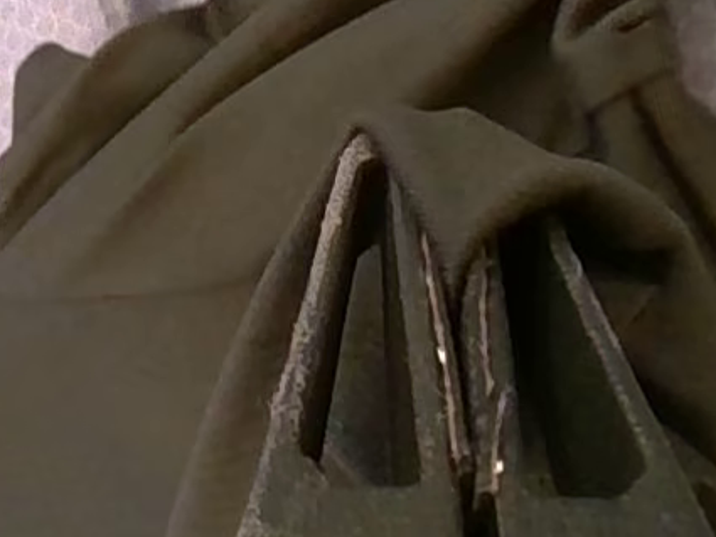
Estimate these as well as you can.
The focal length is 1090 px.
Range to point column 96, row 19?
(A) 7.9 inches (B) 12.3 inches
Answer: B
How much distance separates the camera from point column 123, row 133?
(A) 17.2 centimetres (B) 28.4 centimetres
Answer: B
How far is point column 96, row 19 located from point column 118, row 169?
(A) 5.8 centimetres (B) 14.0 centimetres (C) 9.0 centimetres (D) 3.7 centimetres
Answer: A
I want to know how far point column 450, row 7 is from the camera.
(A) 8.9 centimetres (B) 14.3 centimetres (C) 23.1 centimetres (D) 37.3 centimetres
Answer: C
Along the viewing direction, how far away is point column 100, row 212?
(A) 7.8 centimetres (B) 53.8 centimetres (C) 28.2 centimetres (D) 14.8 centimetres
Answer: C
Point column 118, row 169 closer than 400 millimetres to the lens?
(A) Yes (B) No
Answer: A
